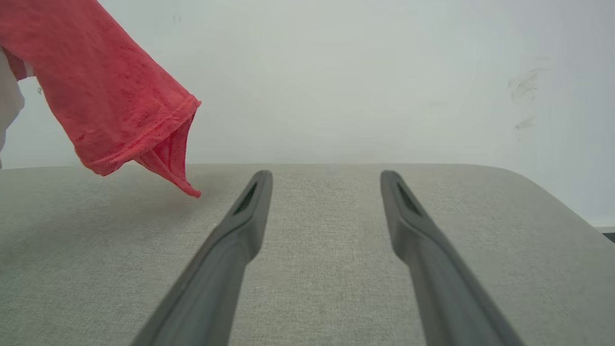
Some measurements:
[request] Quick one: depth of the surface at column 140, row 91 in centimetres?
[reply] From where the picture was taken, the surface at column 140, row 91 is about 28.4 cm away.
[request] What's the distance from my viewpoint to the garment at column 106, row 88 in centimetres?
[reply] Relative to the camera, the garment at column 106, row 88 sits at a depth of 25.9 cm.
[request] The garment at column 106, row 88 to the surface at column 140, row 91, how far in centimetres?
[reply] The vector from the garment at column 106, row 88 to the surface at column 140, row 91 has a length of 3.1 cm.
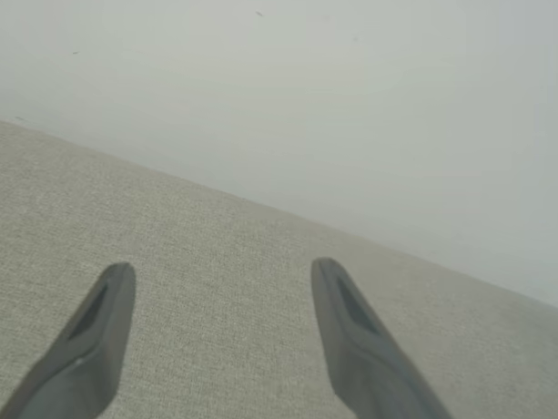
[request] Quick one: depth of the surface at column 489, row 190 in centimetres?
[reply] From where the picture was taken, the surface at column 489, row 190 is about 66.6 cm away.
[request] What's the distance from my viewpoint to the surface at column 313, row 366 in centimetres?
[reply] Relative to the camera, the surface at column 313, row 366 sits at a depth of 28.6 cm.
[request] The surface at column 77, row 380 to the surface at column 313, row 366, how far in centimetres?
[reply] The vector from the surface at column 77, row 380 to the surface at column 313, row 366 has a length of 23.3 cm.
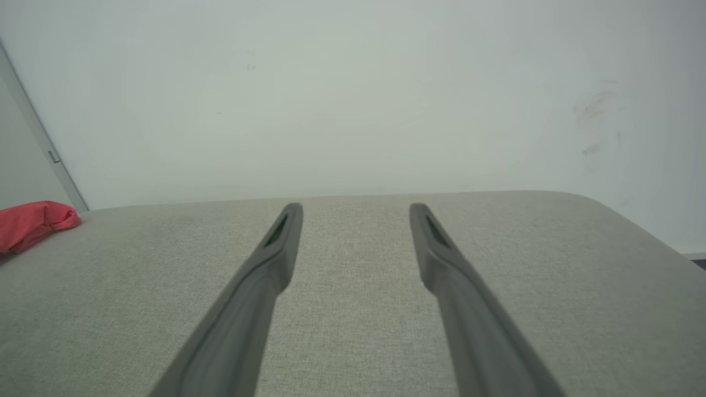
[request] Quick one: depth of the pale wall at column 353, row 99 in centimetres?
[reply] From where the picture was taken, the pale wall at column 353, row 99 is about 60.5 cm away.
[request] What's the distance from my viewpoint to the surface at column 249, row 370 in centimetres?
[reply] Relative to the camera, the surface at column 249, row 370 sits at a depth of 6.2 cm.
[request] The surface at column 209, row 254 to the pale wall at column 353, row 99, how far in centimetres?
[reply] The vector from the surface at column 209, row 254 to the pale wall at column 353, row 99 has a length of 43.0 cm.
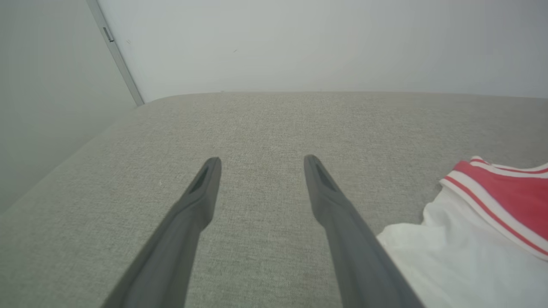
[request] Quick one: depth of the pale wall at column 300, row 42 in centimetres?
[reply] From where the picture was taken, the pale wall at column 300, row 42 is about 49.9 cm away.
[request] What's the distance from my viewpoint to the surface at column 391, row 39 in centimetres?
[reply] Relative to the camera, the surface at column 391, row 39 sits at a depth of 46.0 cm.
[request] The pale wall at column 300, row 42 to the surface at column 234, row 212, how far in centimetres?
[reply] The vector from the pale wall at column 300, row 42 to the surface at column 234, row 212 has a length of 45.5 cm.
